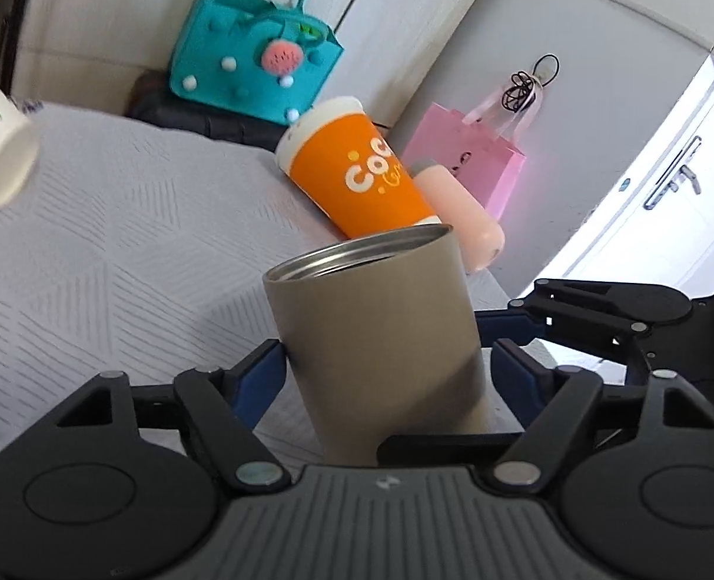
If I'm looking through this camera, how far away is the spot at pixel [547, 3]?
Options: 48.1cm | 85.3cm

85.3cm

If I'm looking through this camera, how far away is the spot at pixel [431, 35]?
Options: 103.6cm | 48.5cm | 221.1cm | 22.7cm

103.6cm

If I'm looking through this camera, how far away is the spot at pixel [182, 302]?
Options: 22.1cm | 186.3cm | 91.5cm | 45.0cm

22.1cm

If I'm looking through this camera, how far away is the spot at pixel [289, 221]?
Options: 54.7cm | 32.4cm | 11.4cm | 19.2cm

32.4cm

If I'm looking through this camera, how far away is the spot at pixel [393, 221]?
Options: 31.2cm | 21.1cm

31.2cm

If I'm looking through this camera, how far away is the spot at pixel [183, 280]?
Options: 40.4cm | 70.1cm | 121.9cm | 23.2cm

23.2cm

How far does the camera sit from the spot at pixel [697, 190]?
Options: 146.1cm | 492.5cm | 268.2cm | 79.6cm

79.6cm

